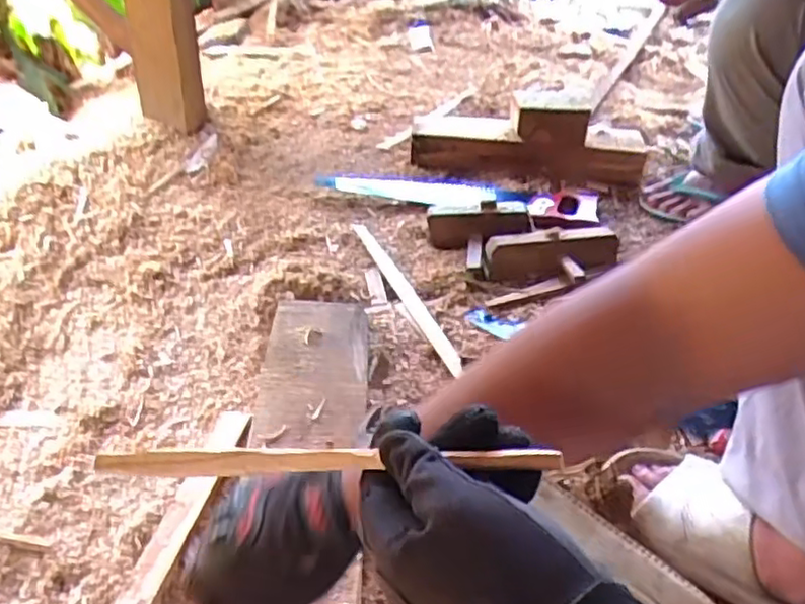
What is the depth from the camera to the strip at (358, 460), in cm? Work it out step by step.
Edges: (94, 463), (561, 463)
Physical span across the line of sight ≈ 26.3 cm
Apparent span = 561 − 94 = 467 px
Focal length ≈ 670 px
Distance from the camera = focal length × physical span ÷ apparent span = 670 × 26.3 ÷ 467 = 37.7 cm
